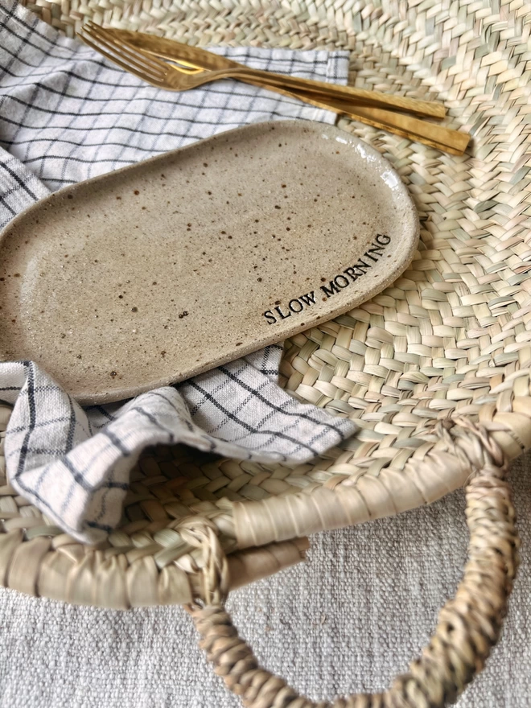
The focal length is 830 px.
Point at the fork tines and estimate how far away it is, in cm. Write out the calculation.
Pixel: (125, 55)
Edge pixels: (81, 27), (166, 80)
Apparent size = √((166 − 81)² + (80 − 27)²) = 100 px
Actual size ≈ 5.2 cm
Distance = focal length × actual size ÷ apparent size = 830 × 5.2 ÷ 100 = 43.2 cm
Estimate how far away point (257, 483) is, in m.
0.330
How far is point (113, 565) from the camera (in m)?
0.292
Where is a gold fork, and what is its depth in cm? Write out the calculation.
Pixel: (189, 77)
Edge pixels: (83, 39), (466, 138)
Apparent size = √((466 − 83)² + (138 − 39)²) = 396 px
Actual size ≈ 20.7 cm
Distance = focal length × actual size ÷ apparent size = 830 × 20.7 ÷ 396 = 43.4 cm
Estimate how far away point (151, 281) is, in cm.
37.2
